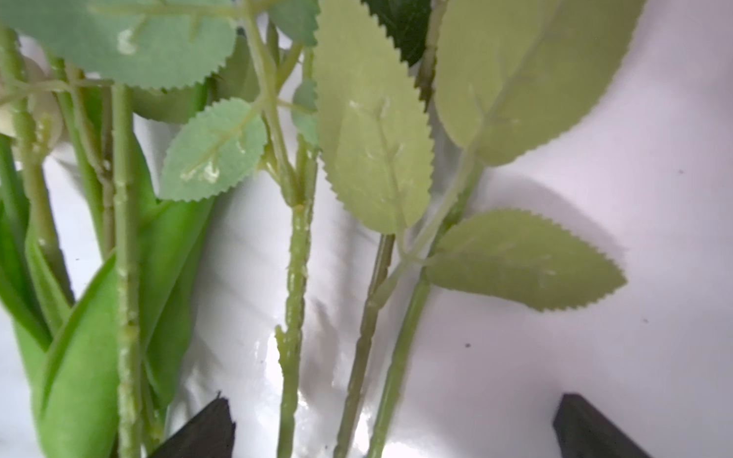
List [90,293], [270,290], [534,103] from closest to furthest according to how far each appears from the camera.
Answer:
1. [534,103]
2. [90,293]
3. [270,290]

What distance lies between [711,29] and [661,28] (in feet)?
0.038

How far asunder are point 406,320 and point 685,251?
0.260ft

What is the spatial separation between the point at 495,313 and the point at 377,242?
0.137 ft

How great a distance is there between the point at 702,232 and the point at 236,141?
0.411 feet

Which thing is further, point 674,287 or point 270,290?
point 270,290

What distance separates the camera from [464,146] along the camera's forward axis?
79 millimetres

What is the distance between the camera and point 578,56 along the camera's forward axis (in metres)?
0.067

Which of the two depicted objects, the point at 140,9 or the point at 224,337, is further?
the point at 224,337

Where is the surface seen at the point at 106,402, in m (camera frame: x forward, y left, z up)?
(0.093, 0.069, -0.043)

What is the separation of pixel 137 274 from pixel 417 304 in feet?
0.261

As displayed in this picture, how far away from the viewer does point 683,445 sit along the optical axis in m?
0.082

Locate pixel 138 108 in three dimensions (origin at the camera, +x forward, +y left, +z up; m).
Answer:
(0.102, 0.065, 0.032)

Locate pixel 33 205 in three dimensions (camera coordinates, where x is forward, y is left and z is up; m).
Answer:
(0.109, 0.100, 0.006)

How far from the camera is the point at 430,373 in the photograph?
0.102m

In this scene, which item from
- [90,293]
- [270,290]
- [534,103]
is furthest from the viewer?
[270,290]

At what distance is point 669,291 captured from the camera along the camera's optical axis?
3.29 inches

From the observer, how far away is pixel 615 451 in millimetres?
71

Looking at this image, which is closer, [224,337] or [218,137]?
[218,137]

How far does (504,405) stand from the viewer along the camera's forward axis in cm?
9.5

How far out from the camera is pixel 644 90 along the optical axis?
3.37 inches

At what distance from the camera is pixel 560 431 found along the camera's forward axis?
0.298 ft

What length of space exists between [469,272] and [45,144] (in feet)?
0.461
